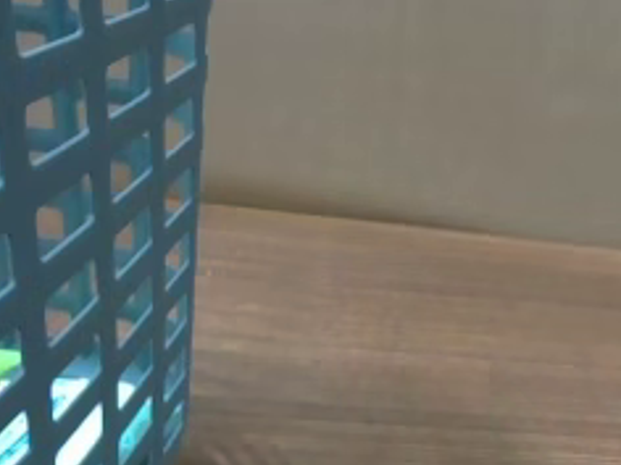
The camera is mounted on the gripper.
### Check the photo: how much farther is pixel (556, 56) than pixel (364, 408)?
14.2 cm

### Hey, which is nearer the camera, pixel (282, 61) or pixel (119, 374)?
Pixel (119, 374)

### So is pixel (548, 458) further from the camera than 24 cm, would you say?
Yes

### Distance of pixel (453, 19) from the lens?
57.6 cm

### How far away from the viewer does pixel (196, 98) sit?
28.9 cm

### If I drew a straight line from pixel (196, 98) to pixel (556, 56), how long would it be?
35.0 cm

